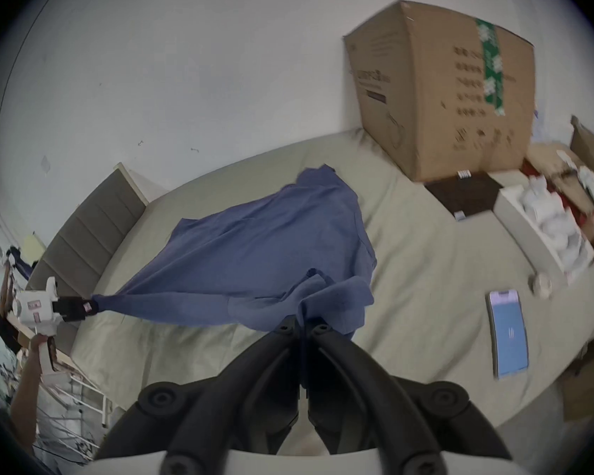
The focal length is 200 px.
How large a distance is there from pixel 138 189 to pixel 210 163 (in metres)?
0.648

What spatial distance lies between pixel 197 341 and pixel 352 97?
1136 mm

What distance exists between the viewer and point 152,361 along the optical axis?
33.5 cm

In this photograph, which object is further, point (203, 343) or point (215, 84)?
point (215, 84)

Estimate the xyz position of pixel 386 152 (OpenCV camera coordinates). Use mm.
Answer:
(337, -322, 665)

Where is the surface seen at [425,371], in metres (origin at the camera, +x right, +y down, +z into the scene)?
(0.185, 0.196, 0.208)

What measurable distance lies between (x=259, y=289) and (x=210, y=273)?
14.2 cm

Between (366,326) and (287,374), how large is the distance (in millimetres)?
260

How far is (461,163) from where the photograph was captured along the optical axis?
1.420 feet

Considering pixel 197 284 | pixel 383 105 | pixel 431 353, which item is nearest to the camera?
pixel 431 353

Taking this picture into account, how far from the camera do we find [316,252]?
0.387m

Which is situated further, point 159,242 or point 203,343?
point 159,242

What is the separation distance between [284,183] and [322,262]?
408 millimetres

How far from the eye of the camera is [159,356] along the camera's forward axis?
1.117 ft

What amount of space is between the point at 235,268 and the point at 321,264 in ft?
0.611

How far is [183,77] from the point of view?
0.695m

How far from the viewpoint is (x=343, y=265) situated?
0.359m

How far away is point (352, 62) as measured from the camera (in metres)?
0.663

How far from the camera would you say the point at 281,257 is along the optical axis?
0.402m

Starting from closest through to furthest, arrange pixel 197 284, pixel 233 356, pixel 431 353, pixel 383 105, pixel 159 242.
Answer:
pixel 431 353 → pixel 233 356 → pixel 197 284 → pixel 383 105 → pixel 159 242

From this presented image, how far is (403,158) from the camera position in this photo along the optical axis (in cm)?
52.8

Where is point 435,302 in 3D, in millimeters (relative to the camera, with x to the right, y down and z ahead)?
(232, 110, 273)

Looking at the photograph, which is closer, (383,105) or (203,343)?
(203,343)
